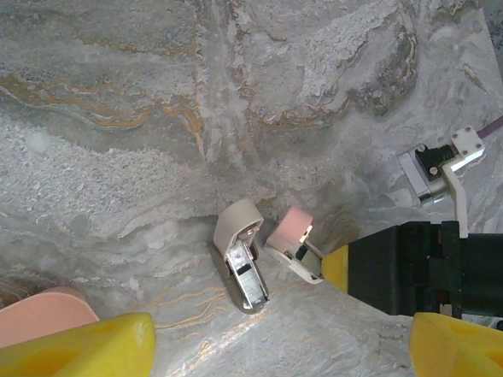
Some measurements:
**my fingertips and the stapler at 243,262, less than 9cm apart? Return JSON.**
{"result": false}

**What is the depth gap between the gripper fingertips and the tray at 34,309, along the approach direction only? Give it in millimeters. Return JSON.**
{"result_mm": 81}

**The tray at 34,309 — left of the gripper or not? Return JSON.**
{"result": true}

